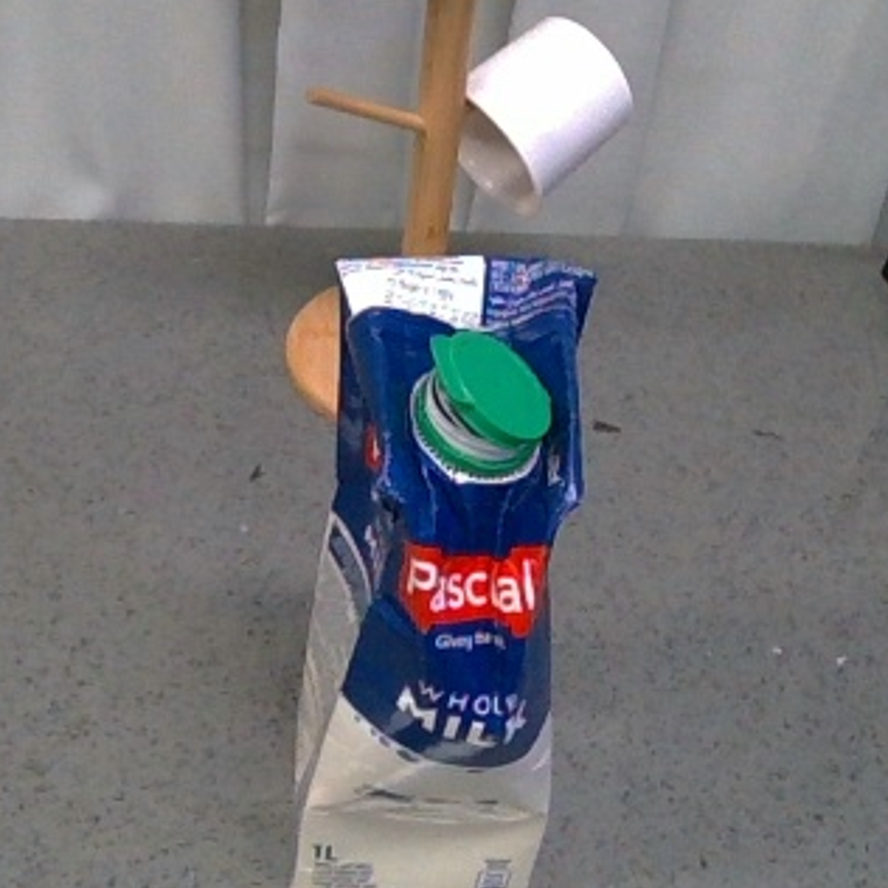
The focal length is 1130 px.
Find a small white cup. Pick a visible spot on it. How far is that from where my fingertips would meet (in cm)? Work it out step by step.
Where the fingertips would meet: pixel (441, 507), depth ≈ 10.2 cm
Small white cup: pixel (543, 102), depth ≈ 50.3 cm
Ahead = object depth - fingertip depth = 50.3 - 10.2 = 40.1 cm
Right of the fingertips ≈ 8.7 cm
Down from the fingertips ≈ -10.9 cm
Total distance = √(ahead² + right² + down²) = √(40.1² + 8.7² + (-10.9)²) = 42.5 cm
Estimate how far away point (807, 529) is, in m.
0.51
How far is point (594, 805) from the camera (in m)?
0.39
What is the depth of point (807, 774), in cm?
40.0
